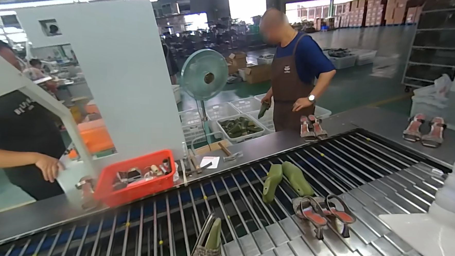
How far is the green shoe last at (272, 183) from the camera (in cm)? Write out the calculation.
Opposite edges: (280, 164), (265, 202)
Physical size ≈ 21.1 cm
Size in the image = √((280 - 265)² + (202 - 164)²) = 41 px
Focal length ≈ 200 px
Depth = focal length × physical size / size in the image = 200 × 21.1 / 41 = 102.9 cm
